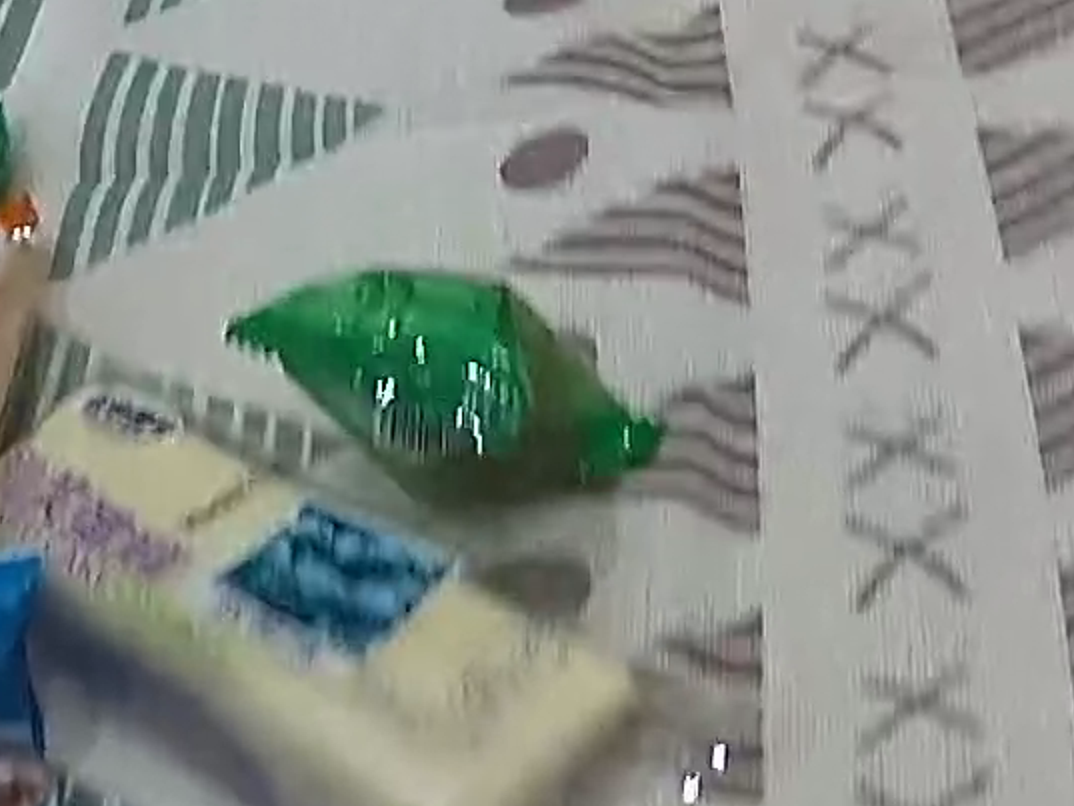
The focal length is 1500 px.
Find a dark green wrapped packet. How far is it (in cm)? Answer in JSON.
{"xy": [457, 381], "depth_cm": 21.4}
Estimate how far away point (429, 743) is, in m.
0.196
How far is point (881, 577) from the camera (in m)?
0.217
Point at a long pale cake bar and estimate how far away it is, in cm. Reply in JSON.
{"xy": [335, 637], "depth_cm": 20.7}
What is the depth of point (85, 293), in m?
0.301
